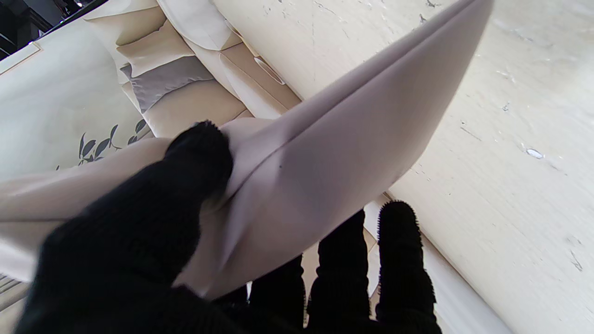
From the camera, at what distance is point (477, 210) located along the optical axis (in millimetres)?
263

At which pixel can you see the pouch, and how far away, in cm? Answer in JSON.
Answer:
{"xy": [334, 153], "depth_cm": 9.1}

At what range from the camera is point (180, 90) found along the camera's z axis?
0.630 m

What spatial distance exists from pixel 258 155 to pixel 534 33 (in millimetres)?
153

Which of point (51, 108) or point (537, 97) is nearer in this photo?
point (537, 97)

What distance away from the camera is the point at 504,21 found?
133 millimetres

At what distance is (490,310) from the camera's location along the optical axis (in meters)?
0.380

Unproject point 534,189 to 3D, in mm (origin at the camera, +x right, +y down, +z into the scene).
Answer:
(183, 13, 183)

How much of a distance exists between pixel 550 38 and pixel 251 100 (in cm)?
51.1

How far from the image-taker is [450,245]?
0.374m

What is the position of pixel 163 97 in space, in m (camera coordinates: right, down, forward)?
(-0.300, -0.185, 0.626)

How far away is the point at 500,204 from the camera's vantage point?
22.5cm

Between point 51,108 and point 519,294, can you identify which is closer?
point 519,294

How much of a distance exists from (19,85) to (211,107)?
1.537 feet

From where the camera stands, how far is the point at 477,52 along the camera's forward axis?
15.8 centimetres

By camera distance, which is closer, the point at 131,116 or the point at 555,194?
the point at 555,194

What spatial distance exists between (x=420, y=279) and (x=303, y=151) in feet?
0.279

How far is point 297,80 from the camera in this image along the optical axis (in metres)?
0.521
